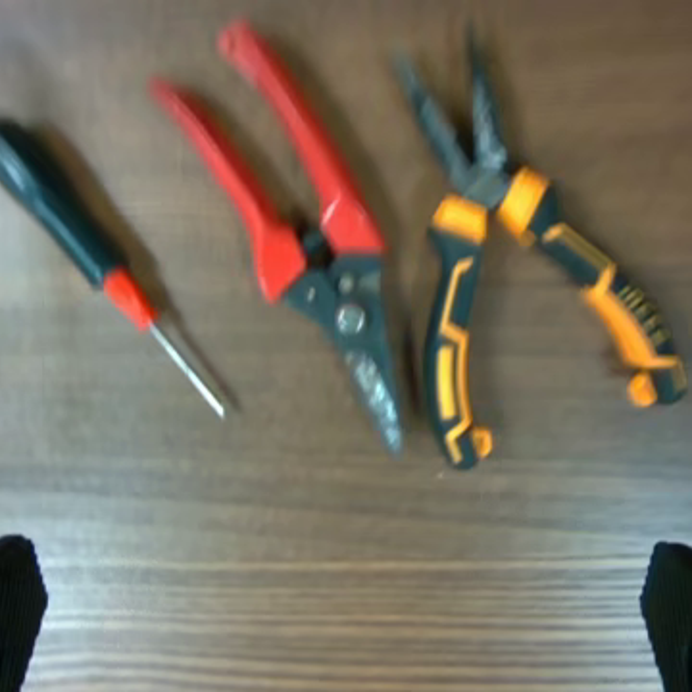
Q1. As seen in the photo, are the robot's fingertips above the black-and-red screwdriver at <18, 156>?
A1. No.

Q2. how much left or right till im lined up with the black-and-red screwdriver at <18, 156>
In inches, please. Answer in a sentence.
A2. The lateral move that lines the hand up with the black-and-red screwdriver is 4.9 inches left.

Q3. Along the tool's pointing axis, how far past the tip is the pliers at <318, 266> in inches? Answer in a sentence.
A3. For the fingertips to be even with the pliers at <318, 266>, the arm must advance 6.3 inches.

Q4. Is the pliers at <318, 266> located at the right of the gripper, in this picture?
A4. no

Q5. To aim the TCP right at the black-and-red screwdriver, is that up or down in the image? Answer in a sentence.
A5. Seen from the hand camera, aiming at the black-and-red screwdriver calls for a shift up.

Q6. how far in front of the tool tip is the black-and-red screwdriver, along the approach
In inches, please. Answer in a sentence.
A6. Along where the gripper points, the separation between its tips and the black-and-red screwdriver is 6.7 inches.

